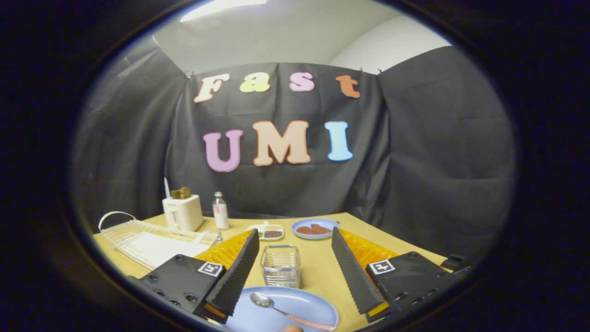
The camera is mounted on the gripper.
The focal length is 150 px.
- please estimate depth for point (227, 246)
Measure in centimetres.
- 9.9 centimetres
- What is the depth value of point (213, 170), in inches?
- 36.1 inches
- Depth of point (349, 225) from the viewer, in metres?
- 0.659 metres
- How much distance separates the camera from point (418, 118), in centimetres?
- 73.8 centimetres
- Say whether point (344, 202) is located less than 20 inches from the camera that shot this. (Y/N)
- N
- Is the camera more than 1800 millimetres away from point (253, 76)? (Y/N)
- N
